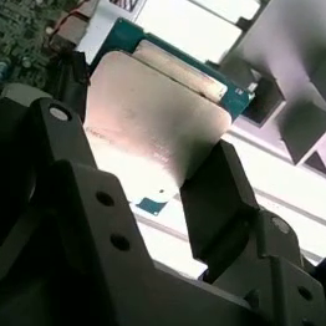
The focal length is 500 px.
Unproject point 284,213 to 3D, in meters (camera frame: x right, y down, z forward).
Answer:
(0.110, 0.046, 0.470)

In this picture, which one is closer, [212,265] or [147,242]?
[212,265]

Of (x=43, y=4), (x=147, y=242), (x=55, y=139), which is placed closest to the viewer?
(x=55, y=139)

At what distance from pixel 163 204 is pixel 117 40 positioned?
0.06 m

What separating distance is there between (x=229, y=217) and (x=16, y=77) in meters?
0.27

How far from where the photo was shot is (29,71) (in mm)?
359

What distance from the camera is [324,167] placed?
1.322ft

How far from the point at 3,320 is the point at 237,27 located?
1.104 feet

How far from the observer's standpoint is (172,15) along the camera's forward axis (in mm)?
362

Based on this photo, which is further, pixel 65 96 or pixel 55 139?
pixel 65 96

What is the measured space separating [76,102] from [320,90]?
28.7cm

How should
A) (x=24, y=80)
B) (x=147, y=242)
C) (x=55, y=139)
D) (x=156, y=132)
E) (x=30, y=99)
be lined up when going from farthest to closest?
(x=147, y=242) → (x=24, y=80) → (x=156, y=132) → (x=30, y=99) → (x=55, y=139)

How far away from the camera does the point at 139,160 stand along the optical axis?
15.4 centimetres

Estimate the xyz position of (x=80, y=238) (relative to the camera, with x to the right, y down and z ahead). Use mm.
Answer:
(-14, 12, 80)

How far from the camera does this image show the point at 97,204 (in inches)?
3.37

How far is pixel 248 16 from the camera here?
0.37 meters

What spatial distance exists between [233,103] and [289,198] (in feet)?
1.08

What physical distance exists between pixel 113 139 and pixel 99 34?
0.208ft

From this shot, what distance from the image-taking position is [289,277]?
0.333 ft

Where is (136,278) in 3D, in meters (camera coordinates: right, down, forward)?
(-0.004, 0.018, 0.076)

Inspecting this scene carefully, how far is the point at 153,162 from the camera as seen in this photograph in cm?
15.5

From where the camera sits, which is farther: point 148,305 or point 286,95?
point 286,95

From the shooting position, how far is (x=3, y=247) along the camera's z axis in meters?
0.10
